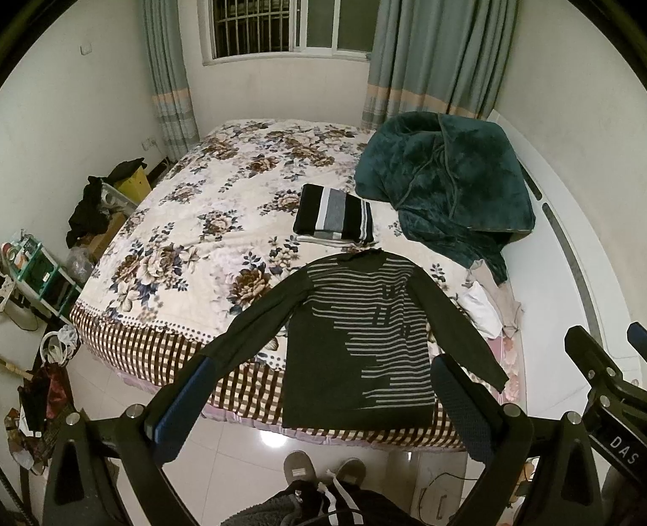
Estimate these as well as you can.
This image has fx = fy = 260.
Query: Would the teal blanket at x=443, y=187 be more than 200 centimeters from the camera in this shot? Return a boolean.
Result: False
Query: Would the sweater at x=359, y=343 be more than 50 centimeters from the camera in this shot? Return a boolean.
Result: True
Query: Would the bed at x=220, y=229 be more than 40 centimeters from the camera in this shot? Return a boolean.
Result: True
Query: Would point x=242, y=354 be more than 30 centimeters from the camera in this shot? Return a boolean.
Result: True
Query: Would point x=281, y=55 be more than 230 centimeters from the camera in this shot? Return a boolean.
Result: False
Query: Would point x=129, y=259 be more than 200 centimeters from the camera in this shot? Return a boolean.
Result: False
